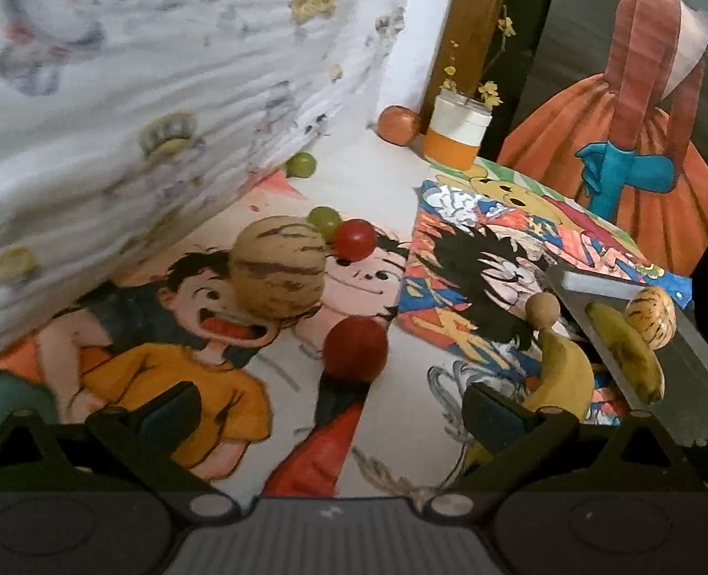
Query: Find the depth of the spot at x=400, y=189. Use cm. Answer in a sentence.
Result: From the viewpoint of this photo, the spot at x=400, y=189 is 43.2 centimetres away.
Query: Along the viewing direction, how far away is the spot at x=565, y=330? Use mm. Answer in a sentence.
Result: The distance from the camera to the spot at x=565, y=330 is 289 millimetres.
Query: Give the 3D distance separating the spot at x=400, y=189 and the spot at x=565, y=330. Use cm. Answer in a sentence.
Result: The real-world distance between the spot at x=400, y=189 and the spot at x=565, y=330 is approximately 22.9 centimetres.
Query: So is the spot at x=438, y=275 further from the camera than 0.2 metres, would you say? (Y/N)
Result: Y
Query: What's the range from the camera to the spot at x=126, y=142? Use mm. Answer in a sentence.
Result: The spot at x=126, y=142 lies at roughly 123 millimetres from the camera.
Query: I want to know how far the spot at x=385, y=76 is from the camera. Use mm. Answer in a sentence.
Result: In this image, the depth of the spot at x=385, y=76 is roughly 602 millimetres.
